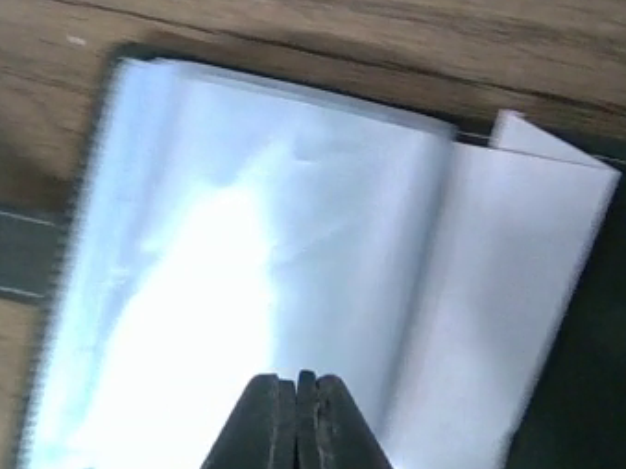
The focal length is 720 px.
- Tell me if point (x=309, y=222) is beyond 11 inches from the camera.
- No
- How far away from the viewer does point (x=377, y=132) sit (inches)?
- That's 5.1 inches.
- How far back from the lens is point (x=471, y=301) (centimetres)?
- The camera is 13.3 centimetres from point (x=471, y=301).
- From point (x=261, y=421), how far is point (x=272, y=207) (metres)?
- Straight line: 0.056 metres.
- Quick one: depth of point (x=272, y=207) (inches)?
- Estimated at 5.1 inches.
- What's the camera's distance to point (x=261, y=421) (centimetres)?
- 8.0 centimetres.
